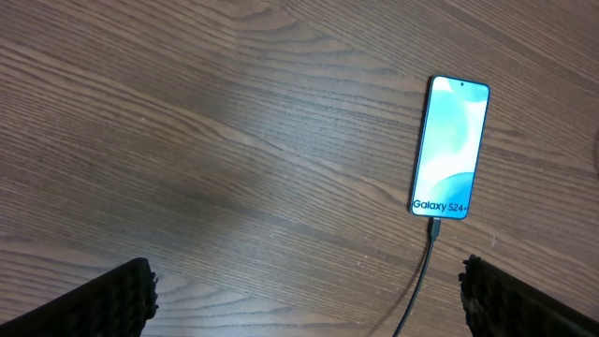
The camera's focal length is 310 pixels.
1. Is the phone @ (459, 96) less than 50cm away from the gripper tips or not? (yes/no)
yes
